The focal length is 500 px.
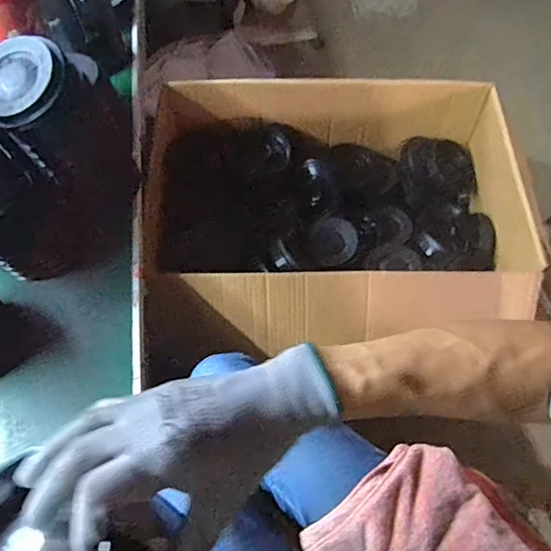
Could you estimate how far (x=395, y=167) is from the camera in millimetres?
1085

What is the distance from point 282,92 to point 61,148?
0.490 metres

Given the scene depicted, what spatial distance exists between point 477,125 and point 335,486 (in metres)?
0.786

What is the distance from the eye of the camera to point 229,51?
4.732 ft

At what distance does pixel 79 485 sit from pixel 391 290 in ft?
1.916

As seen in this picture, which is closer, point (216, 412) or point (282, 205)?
point (216, 412)

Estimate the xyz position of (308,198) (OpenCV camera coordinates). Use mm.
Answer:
(73, -169, 1064)

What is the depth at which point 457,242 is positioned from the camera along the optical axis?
3.515ft

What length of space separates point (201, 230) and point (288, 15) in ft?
3.963

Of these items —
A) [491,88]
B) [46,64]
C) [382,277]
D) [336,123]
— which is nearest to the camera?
[46,64]

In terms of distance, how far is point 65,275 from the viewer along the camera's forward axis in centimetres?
76.8

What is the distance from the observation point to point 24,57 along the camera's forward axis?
60.8 cm

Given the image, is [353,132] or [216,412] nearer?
[216,412]

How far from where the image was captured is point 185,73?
142.8cm

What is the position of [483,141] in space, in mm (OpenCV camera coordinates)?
(436, -283, 1016)

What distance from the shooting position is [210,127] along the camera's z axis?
3.338 ft

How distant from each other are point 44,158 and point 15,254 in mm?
140

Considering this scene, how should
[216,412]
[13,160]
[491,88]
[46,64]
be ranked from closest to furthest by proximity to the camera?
1. [216,412]
2. [46,64]
3. [13,160]
4. [491,88]

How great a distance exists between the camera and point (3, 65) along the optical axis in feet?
2.010

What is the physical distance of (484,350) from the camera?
13.40 inches

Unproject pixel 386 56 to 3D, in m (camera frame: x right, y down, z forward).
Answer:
(0.518, -1.023, 2.248)

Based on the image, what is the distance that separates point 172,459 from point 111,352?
1.780ft

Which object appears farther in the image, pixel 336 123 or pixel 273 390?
pixel 336 123
